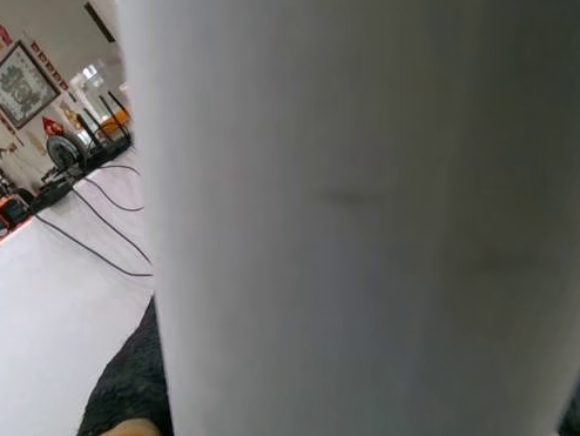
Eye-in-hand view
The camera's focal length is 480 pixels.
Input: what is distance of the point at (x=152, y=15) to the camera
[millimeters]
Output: 51 mm
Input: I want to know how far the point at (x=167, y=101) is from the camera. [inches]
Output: 2.1 in
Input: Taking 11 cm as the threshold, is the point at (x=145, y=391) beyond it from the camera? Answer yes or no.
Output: No
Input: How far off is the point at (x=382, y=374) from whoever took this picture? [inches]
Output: 2.3 in
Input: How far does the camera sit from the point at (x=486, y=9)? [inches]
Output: 1.8 in
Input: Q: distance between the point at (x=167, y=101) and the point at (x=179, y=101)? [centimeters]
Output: 0.2 cm
